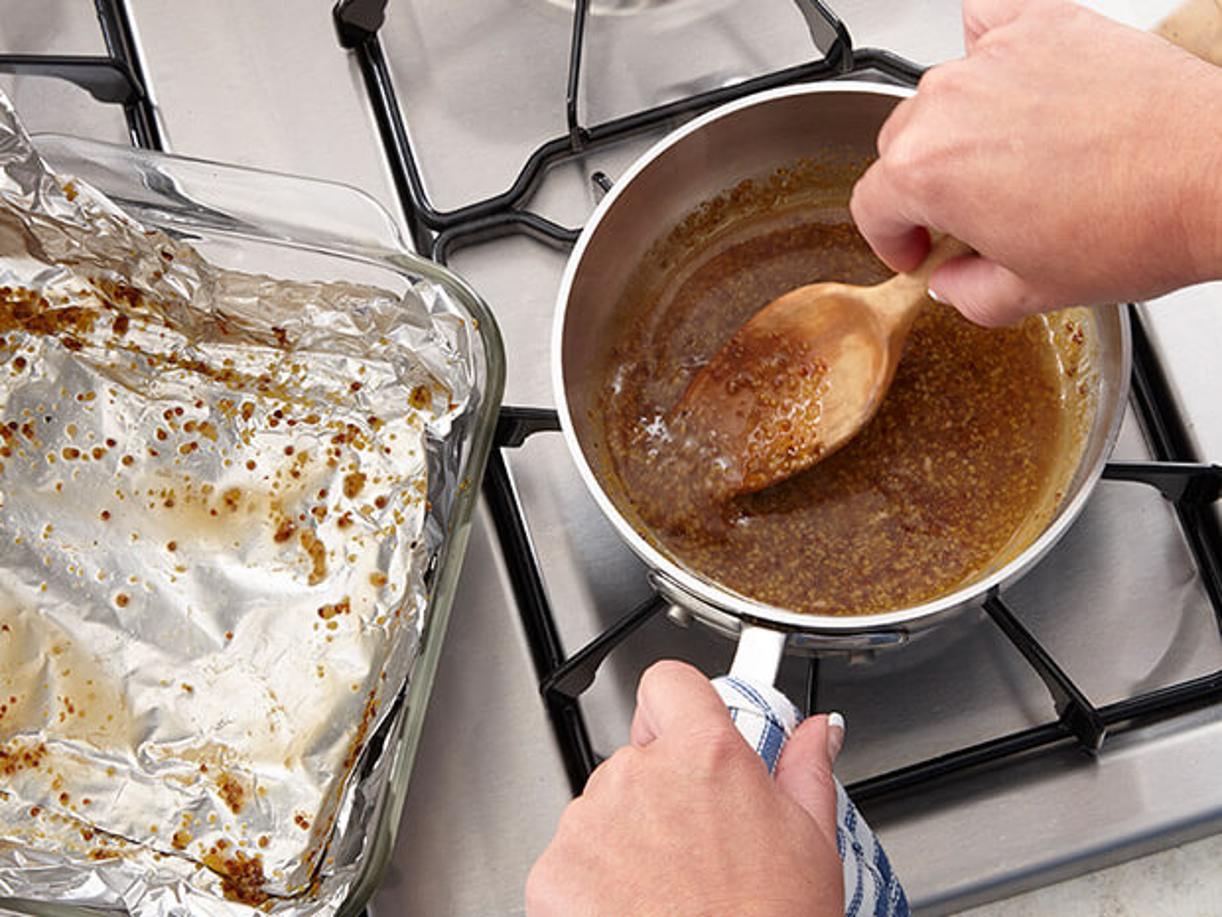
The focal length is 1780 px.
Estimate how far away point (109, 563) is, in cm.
61.5
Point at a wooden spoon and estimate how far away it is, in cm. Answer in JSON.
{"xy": [801, 375], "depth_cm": 59.0}
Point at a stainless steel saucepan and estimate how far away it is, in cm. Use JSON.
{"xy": [594, 324], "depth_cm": 60.5}
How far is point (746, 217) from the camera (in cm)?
63.5
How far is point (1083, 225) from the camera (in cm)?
46.9
